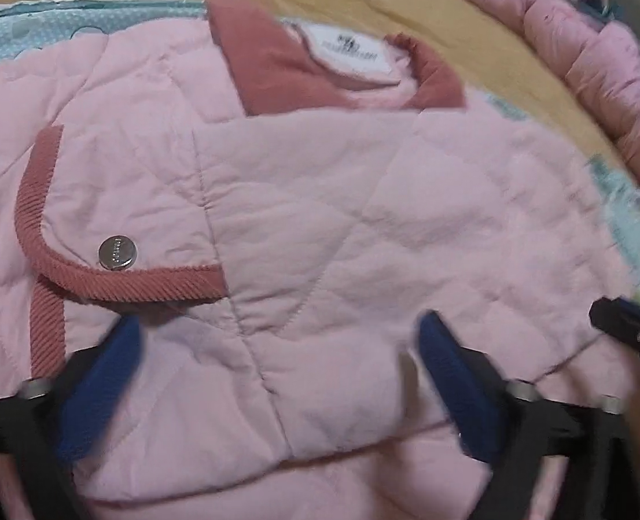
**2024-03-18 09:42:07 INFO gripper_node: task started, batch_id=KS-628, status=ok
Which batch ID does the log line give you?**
KS-628

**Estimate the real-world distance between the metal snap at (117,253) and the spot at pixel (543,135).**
About 322 mm

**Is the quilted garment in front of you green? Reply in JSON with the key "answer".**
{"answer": "no"}

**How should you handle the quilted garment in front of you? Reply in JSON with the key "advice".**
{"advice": "Grip a fold of the fabric gently and lift slowly, taking care not to pull on the snap or snag the trim."}

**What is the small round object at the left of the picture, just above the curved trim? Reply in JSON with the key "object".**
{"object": "metal snap button"}

